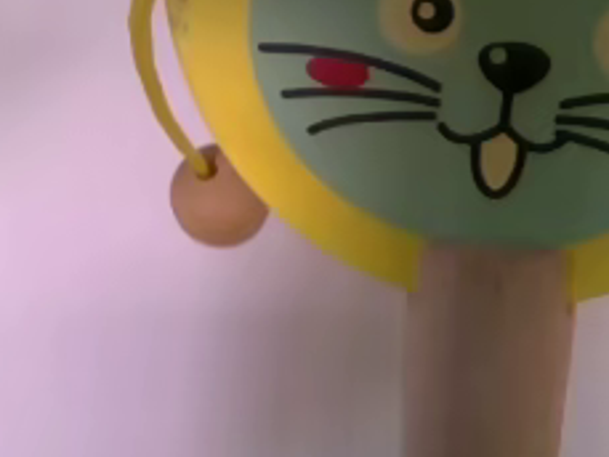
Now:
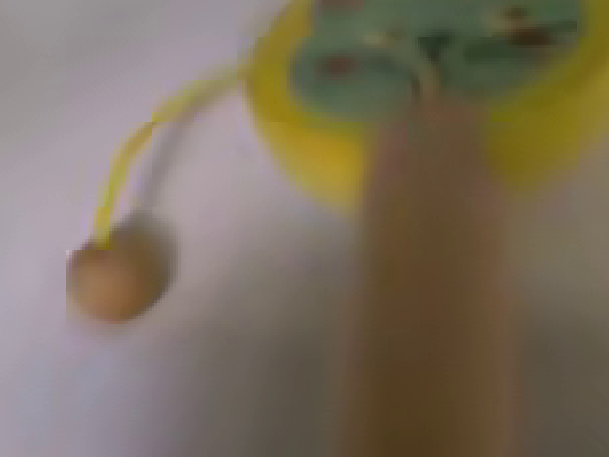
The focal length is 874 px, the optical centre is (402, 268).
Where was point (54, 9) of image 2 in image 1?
[1, 55]
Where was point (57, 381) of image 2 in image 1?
[17, 331]
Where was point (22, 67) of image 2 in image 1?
out of view
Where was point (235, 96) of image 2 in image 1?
[142, 112]
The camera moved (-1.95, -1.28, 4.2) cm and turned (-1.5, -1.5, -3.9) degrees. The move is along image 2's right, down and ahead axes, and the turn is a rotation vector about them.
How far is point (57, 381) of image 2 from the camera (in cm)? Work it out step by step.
Match in image 1: (17, 331)
Lens distortion: small
Without the rotation = (17, 331) rotated by (1.5, 1.5, 3.9) degrees = (42, 282)
Parallax in y = 282 − 381 = -99 px
Pixels from centre = 282 − 268 = 14 px
Depth = (focal length × move down − pixels from centre × move ahead) / parallax = (874 × (-1.28) − 14 × 4.2) / (-99) = (-1118.72 − 58.8) / (-99) = -1177.52 / (-99) = 11.9 cm
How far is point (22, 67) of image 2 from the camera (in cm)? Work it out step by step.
Match in image 1: out of view, so can't triangulate
Estimated depth ≈ 13.1 cm
